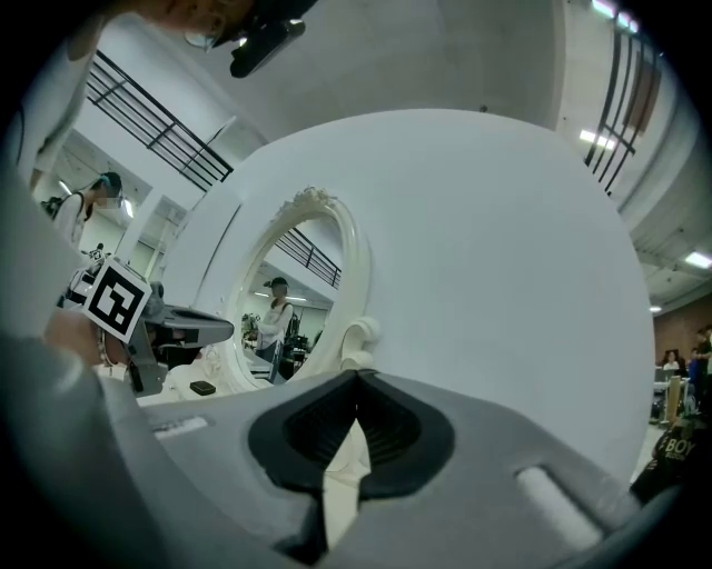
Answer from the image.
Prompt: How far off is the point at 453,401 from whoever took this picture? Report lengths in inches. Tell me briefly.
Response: Around 2.4in.

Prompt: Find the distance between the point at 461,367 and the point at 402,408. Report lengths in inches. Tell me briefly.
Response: About 10.4in.

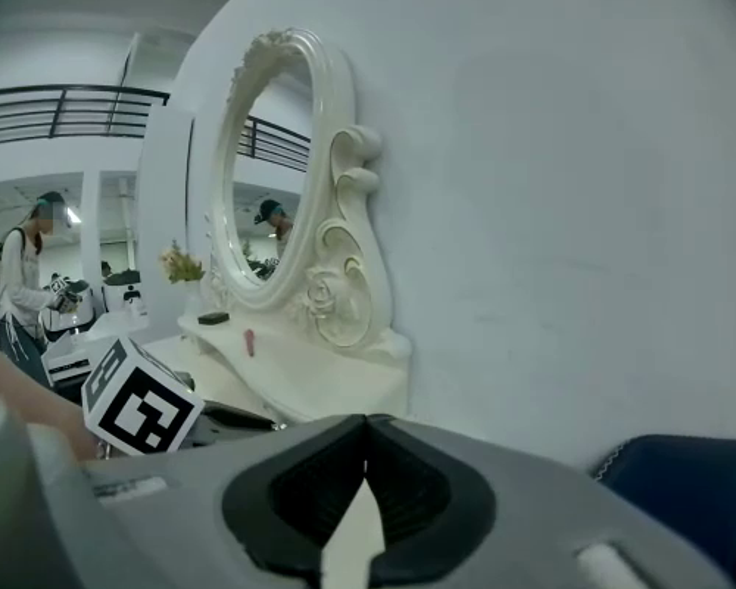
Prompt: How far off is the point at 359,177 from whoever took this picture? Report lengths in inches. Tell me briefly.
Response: Around 10.9in.

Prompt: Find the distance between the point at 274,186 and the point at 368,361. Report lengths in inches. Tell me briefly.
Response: About 17.4in.

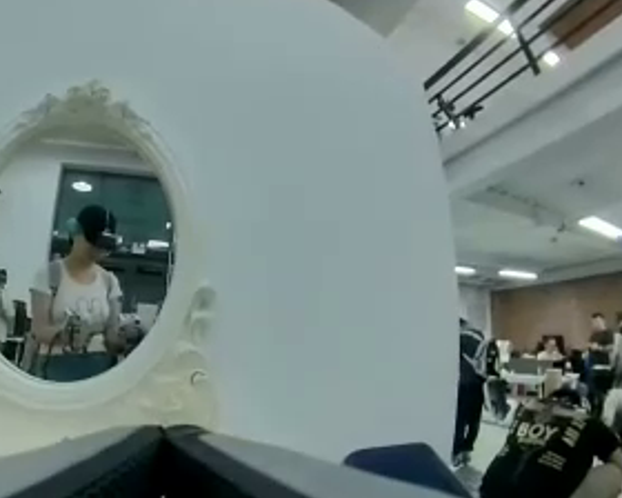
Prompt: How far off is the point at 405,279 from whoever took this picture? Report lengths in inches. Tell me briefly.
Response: Around 37.4in.

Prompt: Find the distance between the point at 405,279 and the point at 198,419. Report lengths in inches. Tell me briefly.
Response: About 24.8in.

